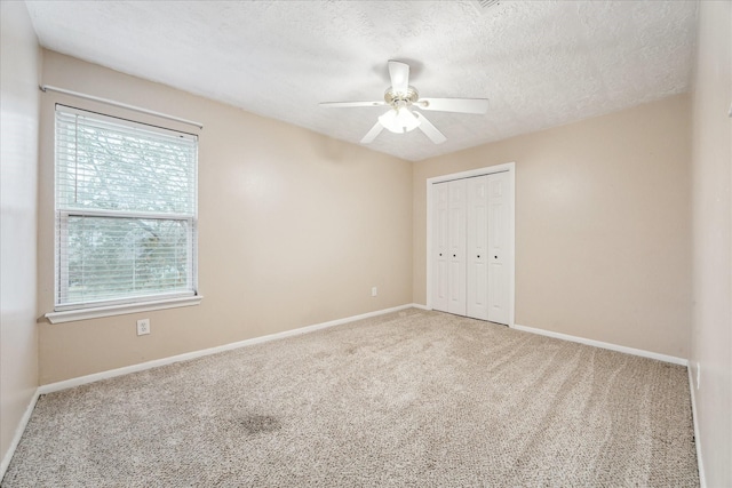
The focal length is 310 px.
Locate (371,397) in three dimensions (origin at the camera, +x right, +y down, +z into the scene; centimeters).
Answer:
(4, 104, 208)

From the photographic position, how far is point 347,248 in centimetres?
400

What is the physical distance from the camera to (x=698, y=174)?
5.98 ft

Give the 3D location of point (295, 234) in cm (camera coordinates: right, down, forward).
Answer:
(-80, -10, 347)

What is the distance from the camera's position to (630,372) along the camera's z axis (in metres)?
2.46

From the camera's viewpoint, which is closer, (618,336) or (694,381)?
(694,381)

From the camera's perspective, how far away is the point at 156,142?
2.55 meters

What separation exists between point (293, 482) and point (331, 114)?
2968 millimetres

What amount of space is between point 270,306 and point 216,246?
0.85m

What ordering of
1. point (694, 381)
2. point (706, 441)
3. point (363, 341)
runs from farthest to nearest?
point (363, 341) → point (694, 381) → point (706, 441)

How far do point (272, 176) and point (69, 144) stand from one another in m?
1.56

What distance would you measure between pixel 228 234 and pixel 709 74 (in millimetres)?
3295

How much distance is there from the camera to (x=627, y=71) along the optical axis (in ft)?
7.53

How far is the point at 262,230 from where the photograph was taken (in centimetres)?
319

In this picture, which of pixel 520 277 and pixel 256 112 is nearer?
pixel 256 112

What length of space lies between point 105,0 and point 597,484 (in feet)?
11.3

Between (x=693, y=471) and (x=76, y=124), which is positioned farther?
(x=76, y=124)

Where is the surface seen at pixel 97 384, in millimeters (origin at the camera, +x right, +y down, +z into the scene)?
(-1960, 1028, 2230)

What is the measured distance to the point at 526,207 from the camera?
11.8 feet

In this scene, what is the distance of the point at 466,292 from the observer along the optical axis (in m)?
4.23

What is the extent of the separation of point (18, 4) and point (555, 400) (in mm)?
3877

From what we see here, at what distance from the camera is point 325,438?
1645 millimetres

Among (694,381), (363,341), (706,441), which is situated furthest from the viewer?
(363,341)
